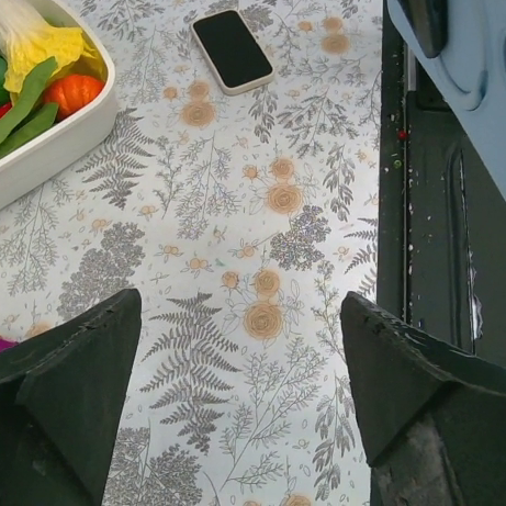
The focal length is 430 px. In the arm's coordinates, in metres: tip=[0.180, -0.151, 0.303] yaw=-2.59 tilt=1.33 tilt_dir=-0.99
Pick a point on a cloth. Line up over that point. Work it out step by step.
Cloth: at (242, 403)
Where the gripper would land: (271, 401)
Gap right in the picture: about -0.028 m
Gap up in the picture: about -0.002 m
Picture right, in the arm's axes = (cos(yaw), sin(yaw)) = (cos(-2.59), sin(-2.59)) = (-0.852, -0.524)
Picture up, in the arm's axes = (-sin(yaw), cos(yaw)) = (0.524, -0.852)
Move = gap right * picture right + gap up * picture up = -0.028 * (-0.852, -0.524) + (-0.002) * (0.524, -0.852) = (0.023, 0.016) m
New position = tip + move = (0.180, -0.151) + (0.023, 0.016) = (0.203, -0.135) m
Length of the move = sqrt(0.023^2 + 0.016^2) = 0.028 m
Lined up already (within 0.02 m)? 0.028 >= 0.02, so no
